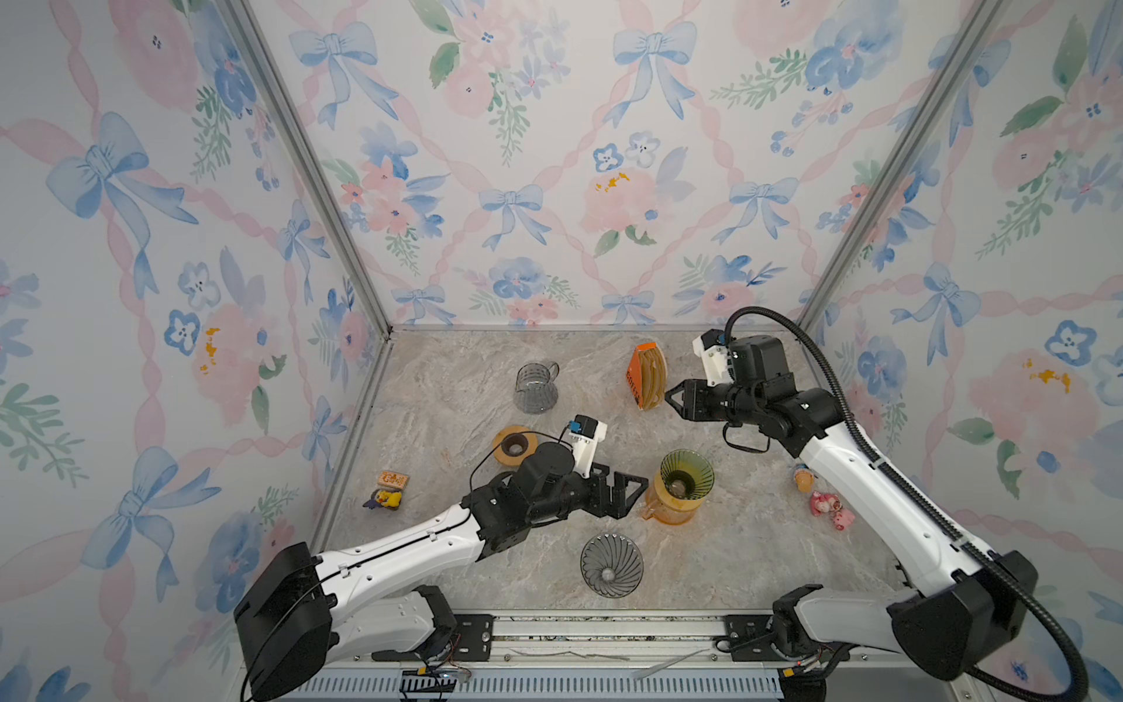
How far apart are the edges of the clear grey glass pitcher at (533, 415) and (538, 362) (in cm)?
12.6
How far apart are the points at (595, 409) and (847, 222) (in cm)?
74.6
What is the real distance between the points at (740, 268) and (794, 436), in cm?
72.4
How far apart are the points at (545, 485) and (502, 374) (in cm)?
60.5
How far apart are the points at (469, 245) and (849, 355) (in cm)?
98.6
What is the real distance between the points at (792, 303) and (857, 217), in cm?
28.1
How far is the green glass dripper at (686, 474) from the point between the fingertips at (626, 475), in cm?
17.0
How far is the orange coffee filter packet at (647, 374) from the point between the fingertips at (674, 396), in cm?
26.4
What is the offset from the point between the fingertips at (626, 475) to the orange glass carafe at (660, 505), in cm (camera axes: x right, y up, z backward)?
7.8, -7.9, -9.8
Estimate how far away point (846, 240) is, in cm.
105.5
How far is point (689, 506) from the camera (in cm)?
81.5
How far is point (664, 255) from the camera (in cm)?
111.7
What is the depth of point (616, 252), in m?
1.101
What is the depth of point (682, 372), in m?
1.155
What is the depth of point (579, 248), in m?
1.097
